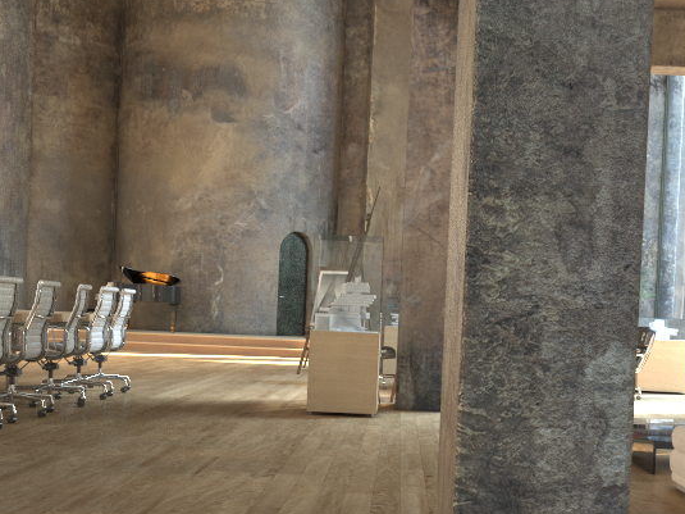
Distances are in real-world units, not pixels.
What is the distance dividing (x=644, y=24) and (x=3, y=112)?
21607mm

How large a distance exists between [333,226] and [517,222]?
22969mm

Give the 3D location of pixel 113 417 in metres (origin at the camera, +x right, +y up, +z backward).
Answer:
(-1.76, -1.24, -8.75)

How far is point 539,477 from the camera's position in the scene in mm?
2781

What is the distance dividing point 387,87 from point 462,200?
1477cm

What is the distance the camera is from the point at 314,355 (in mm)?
9593

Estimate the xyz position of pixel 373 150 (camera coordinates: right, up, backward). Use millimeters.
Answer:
(486, 1632, -17590)

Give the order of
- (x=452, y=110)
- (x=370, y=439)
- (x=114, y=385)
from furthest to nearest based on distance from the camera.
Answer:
1. (x=114, y=385)
2. (x=452, y=110)
3. (x=370, y=439)

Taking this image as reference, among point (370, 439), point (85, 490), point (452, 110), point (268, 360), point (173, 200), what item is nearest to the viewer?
point (85, 490)

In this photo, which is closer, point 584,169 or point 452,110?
point 584,169

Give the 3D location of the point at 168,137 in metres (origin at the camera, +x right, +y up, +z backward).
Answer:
(-3.67, 2.50, -24.54)

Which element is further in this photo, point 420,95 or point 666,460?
point 420,95

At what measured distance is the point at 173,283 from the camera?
2343 cm

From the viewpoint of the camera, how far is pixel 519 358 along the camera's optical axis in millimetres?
2801

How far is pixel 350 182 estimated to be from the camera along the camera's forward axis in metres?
26.1

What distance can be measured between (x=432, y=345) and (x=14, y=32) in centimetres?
1592

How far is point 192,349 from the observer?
21.6 m

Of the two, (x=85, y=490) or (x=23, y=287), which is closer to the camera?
(x=85, y=490)

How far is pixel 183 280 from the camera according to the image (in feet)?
79.4

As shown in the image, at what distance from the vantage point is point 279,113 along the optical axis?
24574 mm

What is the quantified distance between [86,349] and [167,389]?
188 centimetres

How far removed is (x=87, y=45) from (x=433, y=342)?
1716cm

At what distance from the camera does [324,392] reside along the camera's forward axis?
958cm
